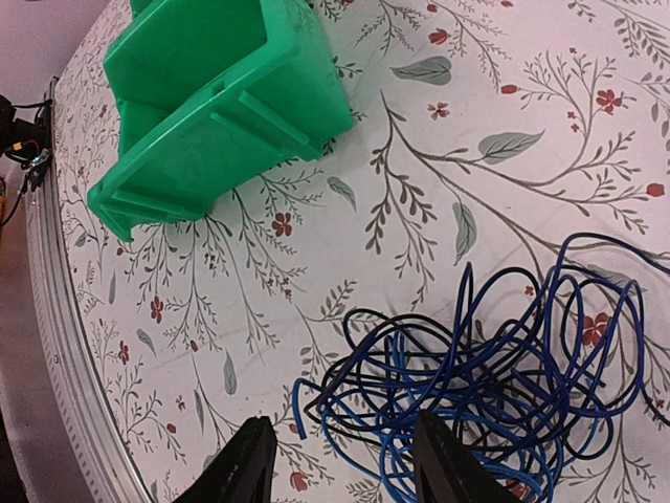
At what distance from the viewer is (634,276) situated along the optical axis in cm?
11.3

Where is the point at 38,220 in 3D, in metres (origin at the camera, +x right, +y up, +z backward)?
(-0.439, 0.042, -0.398)

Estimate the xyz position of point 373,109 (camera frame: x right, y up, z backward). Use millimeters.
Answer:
(20, 74, -180)

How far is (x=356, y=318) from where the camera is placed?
167mm

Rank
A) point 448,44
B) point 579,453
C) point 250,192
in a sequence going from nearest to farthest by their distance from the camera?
point 579,453 < point 448,44 < point 250,192

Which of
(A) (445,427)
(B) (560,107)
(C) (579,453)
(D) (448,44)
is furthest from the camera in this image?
(D) (448,44)

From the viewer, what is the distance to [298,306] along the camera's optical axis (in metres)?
0.182

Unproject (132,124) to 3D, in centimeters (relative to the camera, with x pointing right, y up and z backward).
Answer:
(-15.1, 9.3, -22.5)

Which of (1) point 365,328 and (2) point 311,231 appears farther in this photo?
(2) point 311,231

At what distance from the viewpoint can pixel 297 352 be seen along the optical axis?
0.179m

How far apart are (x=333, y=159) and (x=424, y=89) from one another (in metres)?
0.061

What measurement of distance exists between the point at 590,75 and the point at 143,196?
9.44 inches

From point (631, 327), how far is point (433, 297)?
9.1 centimetres

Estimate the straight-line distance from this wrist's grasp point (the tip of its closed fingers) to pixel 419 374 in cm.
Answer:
6.2

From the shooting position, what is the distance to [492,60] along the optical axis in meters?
0.154

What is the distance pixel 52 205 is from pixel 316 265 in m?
0.430

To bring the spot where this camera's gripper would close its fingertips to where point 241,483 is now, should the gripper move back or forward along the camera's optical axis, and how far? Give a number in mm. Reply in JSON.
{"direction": "back", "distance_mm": 27}

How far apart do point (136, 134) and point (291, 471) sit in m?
0.246

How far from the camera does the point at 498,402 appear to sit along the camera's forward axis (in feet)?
0.431

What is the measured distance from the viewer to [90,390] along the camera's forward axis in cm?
27.3

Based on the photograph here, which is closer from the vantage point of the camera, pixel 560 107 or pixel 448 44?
pixel 560 107

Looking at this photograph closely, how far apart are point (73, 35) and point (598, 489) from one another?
3.105 feet

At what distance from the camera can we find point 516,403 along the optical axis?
128mm

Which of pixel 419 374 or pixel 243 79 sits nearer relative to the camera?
pixel 243 79

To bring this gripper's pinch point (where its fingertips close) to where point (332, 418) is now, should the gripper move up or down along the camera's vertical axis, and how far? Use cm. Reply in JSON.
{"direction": "down", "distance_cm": 3.1}

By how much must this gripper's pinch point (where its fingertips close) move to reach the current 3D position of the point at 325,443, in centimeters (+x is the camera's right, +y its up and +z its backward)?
(-0.7, -4.7, -7.1)

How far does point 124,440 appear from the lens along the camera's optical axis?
0.792 ft
